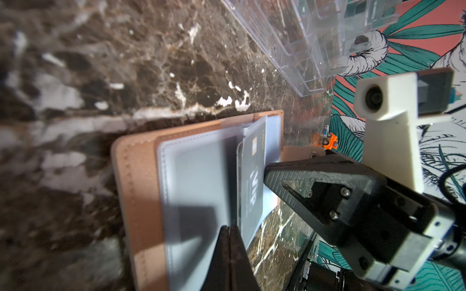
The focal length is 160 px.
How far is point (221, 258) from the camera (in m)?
0.072
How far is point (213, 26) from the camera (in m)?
0.092
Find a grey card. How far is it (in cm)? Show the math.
Pixel: (251, 165)
Edge pixels: (247, 243), (252, 123)
Size in pixels = √((252 − 247)² + (243 − 123)²) = 120 px
Real size ≈ 8.7 cm
Depth = focal length × real size ÷ size in pixels = 160 × 8.7 ÷ 120 = 11.6 cm
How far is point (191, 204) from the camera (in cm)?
8.3
